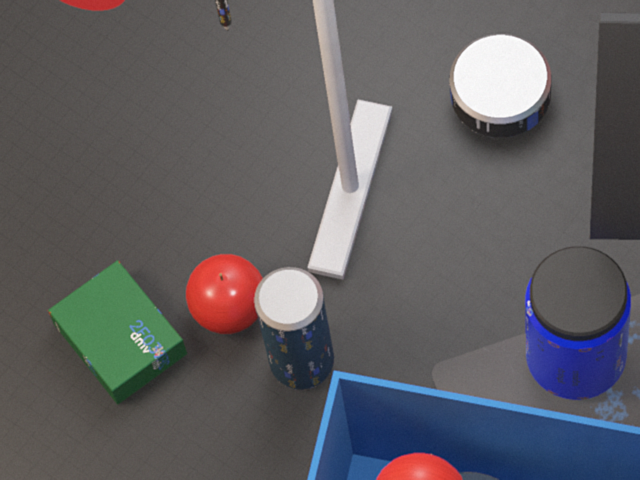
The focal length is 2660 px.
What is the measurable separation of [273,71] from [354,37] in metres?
0.076

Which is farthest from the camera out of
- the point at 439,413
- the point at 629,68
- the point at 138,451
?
the point at 138,451

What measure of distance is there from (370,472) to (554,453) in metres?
0.172

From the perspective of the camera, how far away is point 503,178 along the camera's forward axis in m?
2.219

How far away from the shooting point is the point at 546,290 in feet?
6.643

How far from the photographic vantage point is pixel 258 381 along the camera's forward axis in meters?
2.160

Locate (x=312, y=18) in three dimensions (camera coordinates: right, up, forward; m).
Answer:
(-0.006, 0.191, 2.295)

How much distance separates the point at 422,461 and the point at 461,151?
15.03 inches

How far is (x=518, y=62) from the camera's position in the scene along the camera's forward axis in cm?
222.3

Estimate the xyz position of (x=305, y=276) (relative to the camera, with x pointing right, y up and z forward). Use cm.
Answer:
(-1.1, -2.8, 204.8)

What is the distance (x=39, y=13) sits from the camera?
231.7 centimetres

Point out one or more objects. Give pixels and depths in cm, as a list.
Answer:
- can [295,327]: 203.4 cm

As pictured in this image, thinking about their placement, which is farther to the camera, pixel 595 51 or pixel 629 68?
pixel 595 51

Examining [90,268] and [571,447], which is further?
[90,268]

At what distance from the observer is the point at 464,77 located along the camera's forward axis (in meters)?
2.221

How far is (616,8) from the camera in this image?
227.7 centimetres

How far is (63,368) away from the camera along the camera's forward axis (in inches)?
85.71

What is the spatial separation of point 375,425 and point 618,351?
199mm
